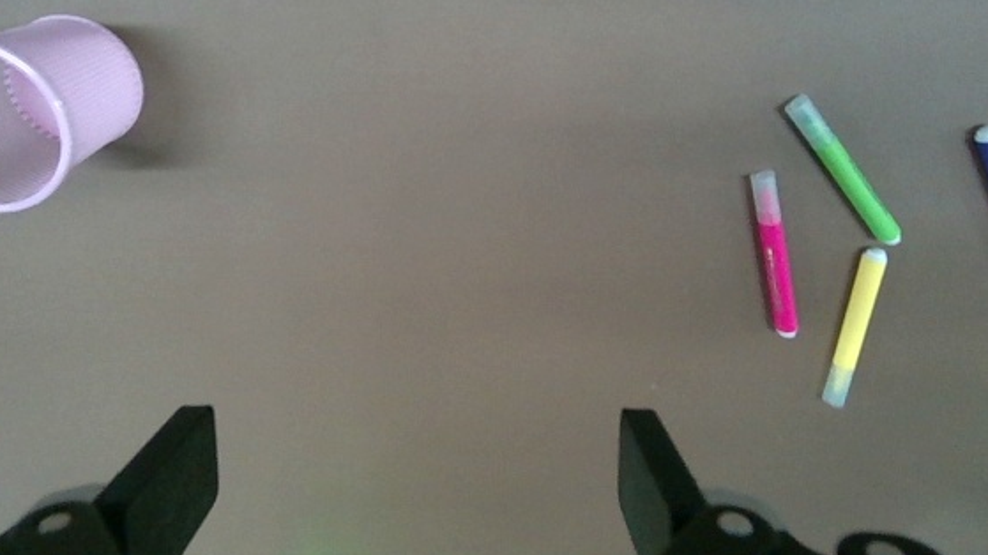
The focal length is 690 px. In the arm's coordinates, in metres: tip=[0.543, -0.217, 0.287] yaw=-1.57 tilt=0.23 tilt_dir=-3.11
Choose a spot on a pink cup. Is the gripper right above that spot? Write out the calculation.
Pink cup: pixel (15, 108)
Spot straight below the gripper: (440, 144)
Error right in the picture ≈ -0.261 m
Error up in the picture ≈ 0.032 m
Picture right, in the arm's axes = (cos(yaw), sin(yaw)) = (cos(-1.57), sin(-1.57)) = (0.001, -1.000)
Picture up, in the arm's axes = (-sin(yaw), cos(yaw)) = (1.000, 0.001)
Move = error right × picture right + error up × picture up = -0.261 × (0.001, -1.000) + 0.032 × (1.000, 0.001) = (0.032, 0.261) m
New position = tip + move = (0.543, -0.217) + (0.032, 0.261) = (0.575, 0.044) m
Distance to move = √(0.032² + 0.261²) = 0.263 m
Lined up (within 0.02 m)? 0.263 ≥ 0.02, so no
